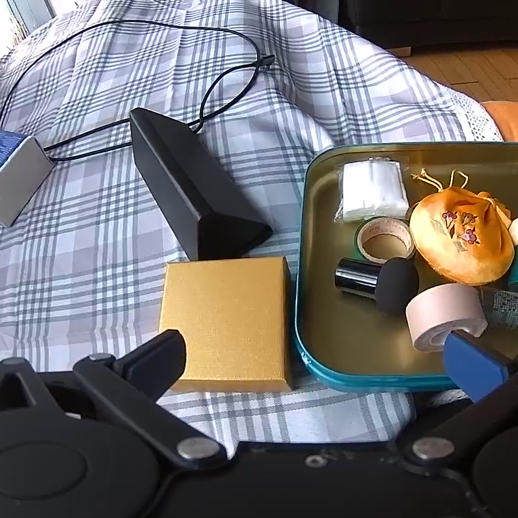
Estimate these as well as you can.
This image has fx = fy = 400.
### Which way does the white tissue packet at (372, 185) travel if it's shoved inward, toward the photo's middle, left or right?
Left

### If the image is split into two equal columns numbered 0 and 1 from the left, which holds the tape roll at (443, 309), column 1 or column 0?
Column 1

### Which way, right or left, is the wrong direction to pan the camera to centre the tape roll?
Left

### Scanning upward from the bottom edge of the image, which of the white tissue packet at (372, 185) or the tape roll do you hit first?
The tape roll

